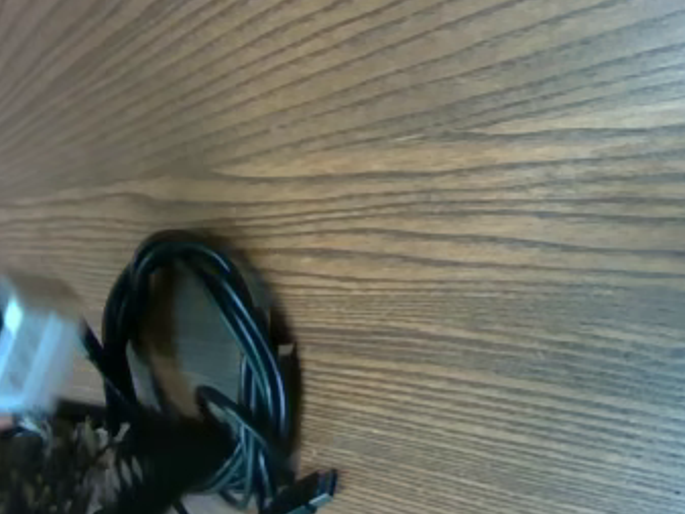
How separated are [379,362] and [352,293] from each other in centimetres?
3.0

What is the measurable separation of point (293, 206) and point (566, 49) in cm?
13.2

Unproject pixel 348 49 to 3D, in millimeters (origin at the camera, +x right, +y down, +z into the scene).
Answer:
(3, -76, 239)

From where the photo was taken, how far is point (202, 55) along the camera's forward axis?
29.3cm

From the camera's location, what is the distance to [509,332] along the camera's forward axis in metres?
0.22

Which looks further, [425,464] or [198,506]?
[198,506]

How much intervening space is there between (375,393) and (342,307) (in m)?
0.04

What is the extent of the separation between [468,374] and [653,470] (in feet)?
0.23

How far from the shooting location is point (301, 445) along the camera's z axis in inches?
12.37

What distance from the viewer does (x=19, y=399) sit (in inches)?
9.68

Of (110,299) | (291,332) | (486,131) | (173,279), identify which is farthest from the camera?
(110,299)

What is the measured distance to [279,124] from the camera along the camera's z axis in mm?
272

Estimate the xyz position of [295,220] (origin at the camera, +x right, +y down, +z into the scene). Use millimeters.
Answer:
(-18, -16, 279)

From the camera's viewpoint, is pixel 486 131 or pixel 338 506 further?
pixel 338 506

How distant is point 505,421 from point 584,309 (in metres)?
0.06

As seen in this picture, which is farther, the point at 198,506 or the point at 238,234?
the point at 198,506

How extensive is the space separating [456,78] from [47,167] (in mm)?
288

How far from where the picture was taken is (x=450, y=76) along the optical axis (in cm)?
21.4

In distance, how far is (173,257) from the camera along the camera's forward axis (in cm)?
33.5

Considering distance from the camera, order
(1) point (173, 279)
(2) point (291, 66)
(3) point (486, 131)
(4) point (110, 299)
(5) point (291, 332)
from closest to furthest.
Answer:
1. (3) point (486, 131)
2. (2) point (291, 66)
3. (5) point (291, 332)
4. (1) point (173, 279)
5. (4) point (110, 299)

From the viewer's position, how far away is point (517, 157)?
20.5 centimetres

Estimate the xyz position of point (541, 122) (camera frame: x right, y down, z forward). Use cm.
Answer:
(6.2, -4.1, 19.6)

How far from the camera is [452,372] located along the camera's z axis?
0.802 ft
